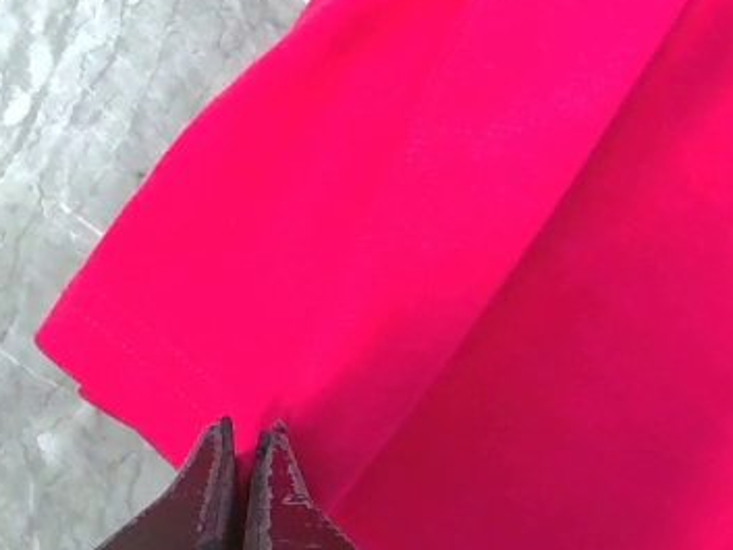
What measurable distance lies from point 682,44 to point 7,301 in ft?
0.580

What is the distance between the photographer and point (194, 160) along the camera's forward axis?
180mm

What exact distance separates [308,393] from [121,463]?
0.077 meters

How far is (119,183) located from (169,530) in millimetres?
137

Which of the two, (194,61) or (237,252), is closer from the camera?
(237,252)

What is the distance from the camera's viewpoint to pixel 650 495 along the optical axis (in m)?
0.190

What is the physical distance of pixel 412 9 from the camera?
179mm

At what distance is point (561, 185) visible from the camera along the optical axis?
0.177m

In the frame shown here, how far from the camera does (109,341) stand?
183 mm

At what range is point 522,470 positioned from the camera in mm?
190

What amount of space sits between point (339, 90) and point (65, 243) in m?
0.087

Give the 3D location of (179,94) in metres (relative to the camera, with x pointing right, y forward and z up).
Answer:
(-0.048, 0.210, 0.046)

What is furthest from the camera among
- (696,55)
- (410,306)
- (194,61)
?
(194,61)

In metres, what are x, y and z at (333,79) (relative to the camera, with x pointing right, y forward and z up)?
(-0.007, 0.179, 0.041)

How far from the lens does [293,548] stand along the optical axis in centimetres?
8.8

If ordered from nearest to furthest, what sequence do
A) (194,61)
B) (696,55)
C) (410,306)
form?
(410,306), (696,55), (194,61)

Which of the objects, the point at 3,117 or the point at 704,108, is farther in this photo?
the point at 3,117

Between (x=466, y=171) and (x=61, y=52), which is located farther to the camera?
(x=61, y=52)

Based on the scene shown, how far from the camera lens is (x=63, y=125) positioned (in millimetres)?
213

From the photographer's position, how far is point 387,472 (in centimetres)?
18.9

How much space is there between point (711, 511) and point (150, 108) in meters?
0.168

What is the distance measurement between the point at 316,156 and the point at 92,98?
0.072m

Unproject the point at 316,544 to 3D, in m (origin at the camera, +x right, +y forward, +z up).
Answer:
(-0.006, 0.090, -0.031)
